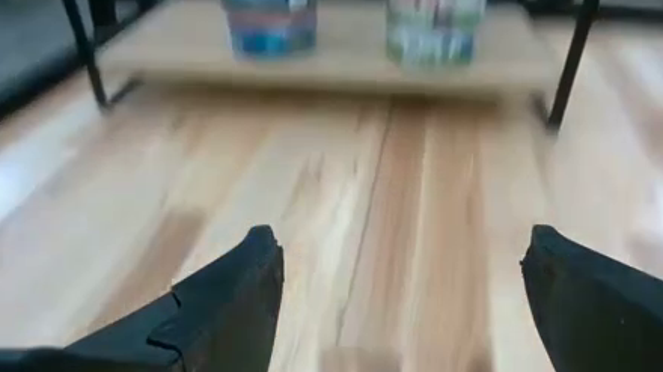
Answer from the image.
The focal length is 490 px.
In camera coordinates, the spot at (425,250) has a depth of 0.291 metres.
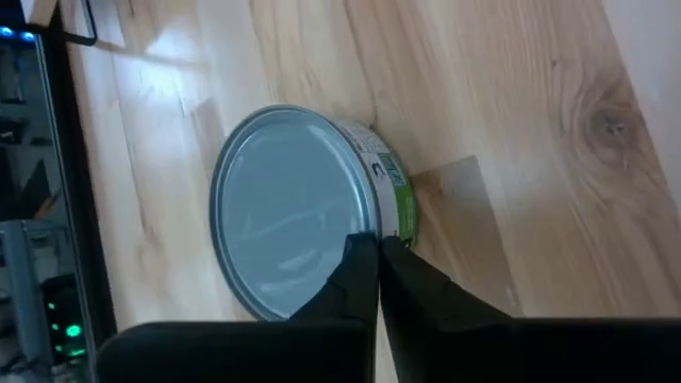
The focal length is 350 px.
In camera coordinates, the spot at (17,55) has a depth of 0.346 metres.
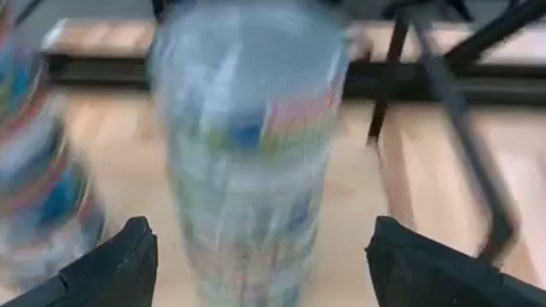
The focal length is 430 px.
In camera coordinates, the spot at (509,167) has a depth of 0.471 metres.
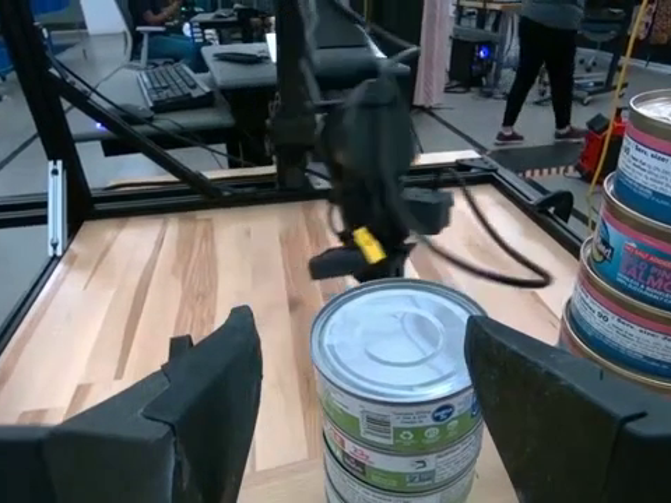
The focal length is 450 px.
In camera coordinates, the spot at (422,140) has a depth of 3.560 metres.
